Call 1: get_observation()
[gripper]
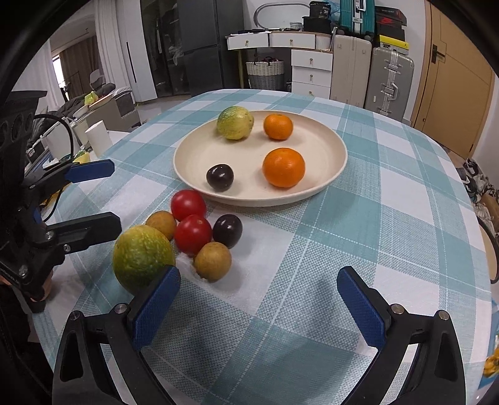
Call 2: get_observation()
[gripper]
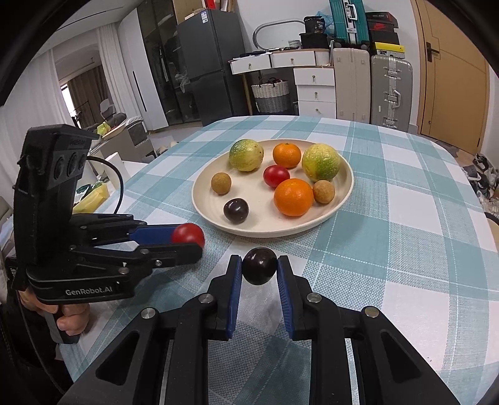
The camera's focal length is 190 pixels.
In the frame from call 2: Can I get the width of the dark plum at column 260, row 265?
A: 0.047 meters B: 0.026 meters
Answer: B
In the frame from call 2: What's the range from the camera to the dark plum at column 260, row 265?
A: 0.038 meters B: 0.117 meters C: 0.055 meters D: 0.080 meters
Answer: B
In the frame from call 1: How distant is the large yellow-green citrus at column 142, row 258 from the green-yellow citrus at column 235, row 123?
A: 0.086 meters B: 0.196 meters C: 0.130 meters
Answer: B
